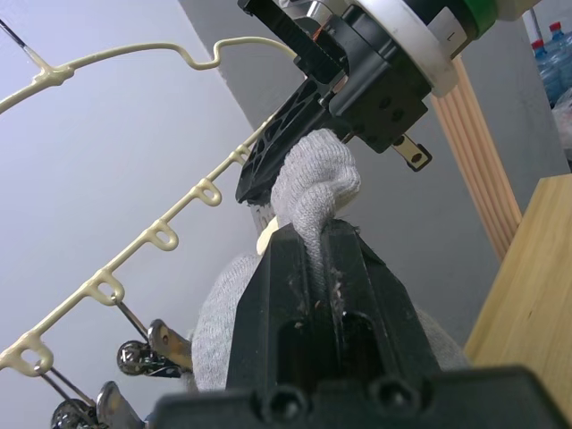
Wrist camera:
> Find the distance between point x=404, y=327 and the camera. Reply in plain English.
Roughly 6.4 centimetres.
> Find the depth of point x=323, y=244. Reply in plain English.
Roughly 8.3 centimetres from the viewpoint.
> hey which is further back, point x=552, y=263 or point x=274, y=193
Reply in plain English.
Point x=552, y=263 is further.
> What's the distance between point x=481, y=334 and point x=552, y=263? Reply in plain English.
Roughly 10.5 centimetres in a straight line.
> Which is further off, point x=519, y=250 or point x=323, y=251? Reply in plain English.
Point x=519, y=250 is deeper.
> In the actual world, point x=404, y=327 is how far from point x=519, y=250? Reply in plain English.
It comes to 39.1 centimetres.
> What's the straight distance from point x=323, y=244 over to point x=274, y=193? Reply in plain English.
It's about 3.4 centimetres.
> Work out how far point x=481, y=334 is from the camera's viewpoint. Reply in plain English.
It's roughly 32.3 centimetres from the lens.
